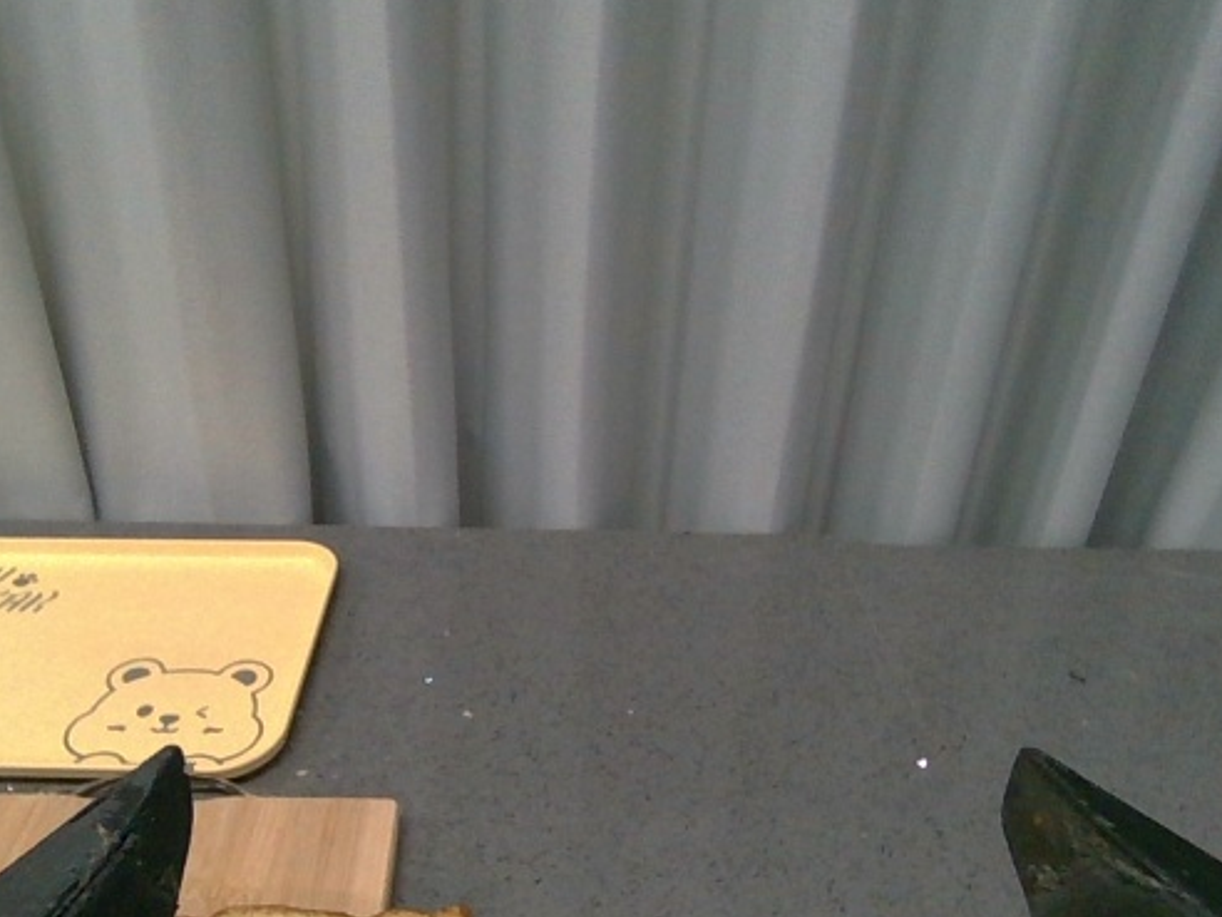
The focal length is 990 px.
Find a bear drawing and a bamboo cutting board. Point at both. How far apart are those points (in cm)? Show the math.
Bear drawing: pixel (199, 711), depth ≈ 54.3 cm
Bamboo cutting board: pixel (321, 856), depth ≈ 43.9 cm
Gap in the image plane ≈ 9.7 cm
Depth gap = 54.3 − 43.9 = 10.4 cm
Distance = √(gap in the image plane² + depth gap²) = √(9.7² + 10.4²) = 14.2 cm
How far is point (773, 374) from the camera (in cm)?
67.1
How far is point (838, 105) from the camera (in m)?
0.581
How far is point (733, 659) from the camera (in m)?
0.593
